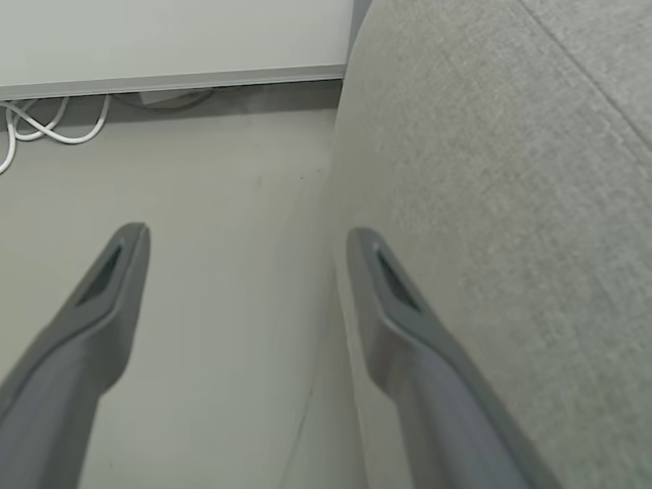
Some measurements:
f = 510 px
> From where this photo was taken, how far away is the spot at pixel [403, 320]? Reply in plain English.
I'd say 3.2 in.
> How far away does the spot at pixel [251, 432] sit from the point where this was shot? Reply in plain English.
Roughly 16.0 in from the viewpoint.
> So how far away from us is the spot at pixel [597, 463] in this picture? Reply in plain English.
Depth: 4.6 in.
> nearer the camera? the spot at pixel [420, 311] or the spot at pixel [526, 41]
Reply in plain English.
I'd say the spot at pixel [420, 311].
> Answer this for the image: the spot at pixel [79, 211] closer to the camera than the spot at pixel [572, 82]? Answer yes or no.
no
